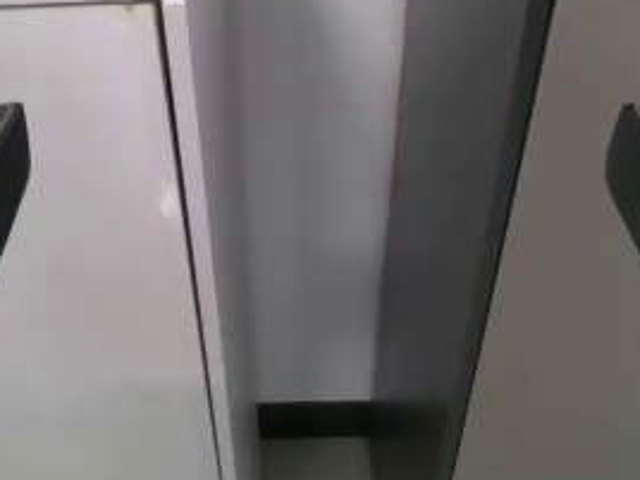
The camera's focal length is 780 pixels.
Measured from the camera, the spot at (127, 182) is 0.47 meters away.
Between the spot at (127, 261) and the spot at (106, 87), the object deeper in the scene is the spot at (127, 261).
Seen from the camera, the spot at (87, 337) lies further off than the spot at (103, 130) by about 0.15 meters.
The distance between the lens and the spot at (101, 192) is 0.47 meters.
